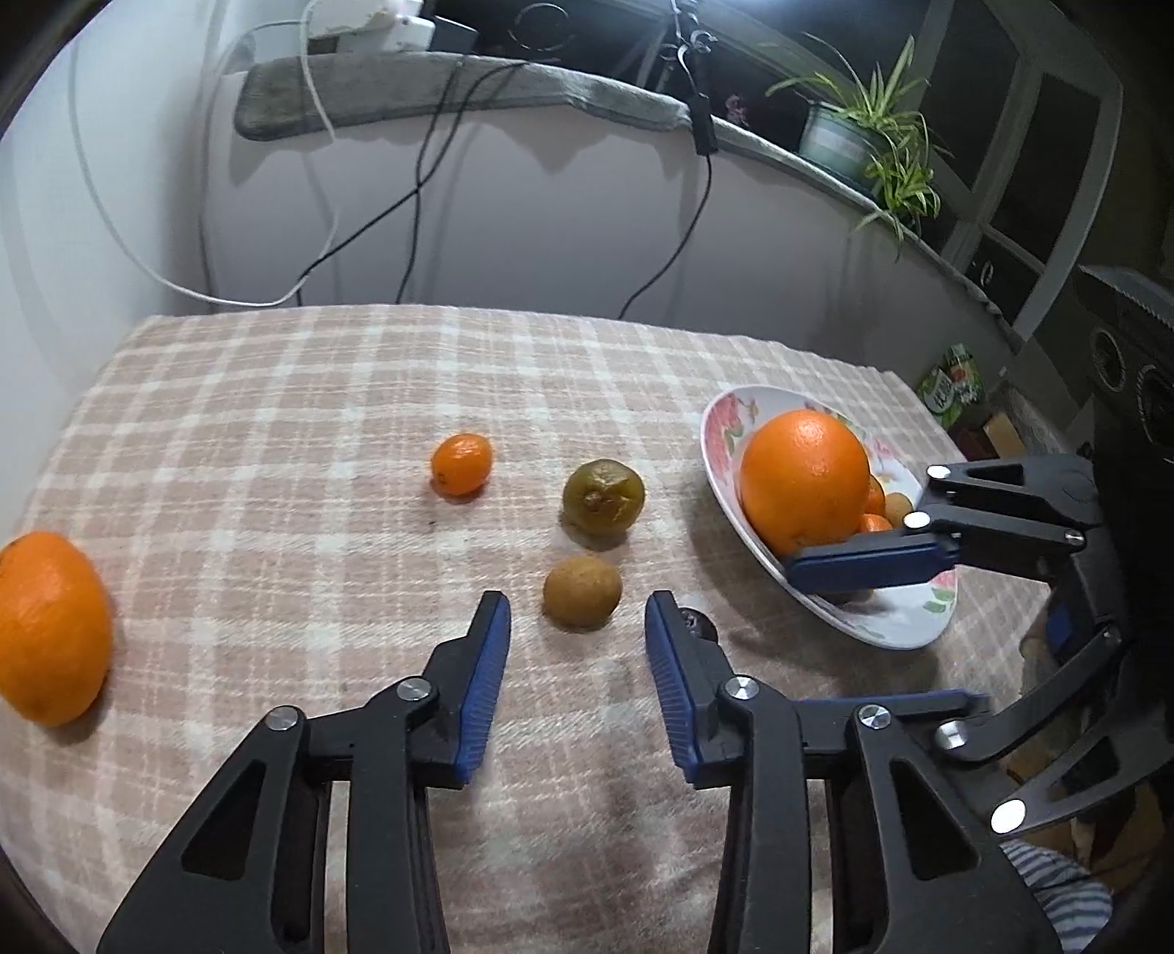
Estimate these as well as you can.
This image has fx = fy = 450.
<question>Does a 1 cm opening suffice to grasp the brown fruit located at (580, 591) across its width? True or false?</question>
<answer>false</answer>
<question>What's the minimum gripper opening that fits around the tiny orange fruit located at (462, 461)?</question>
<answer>2.6 cm</answer>
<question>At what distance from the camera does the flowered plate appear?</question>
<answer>17.4 cm</answer>
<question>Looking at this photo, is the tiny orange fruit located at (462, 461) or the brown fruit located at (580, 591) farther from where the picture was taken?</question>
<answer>the tiny orange fruit</answer>
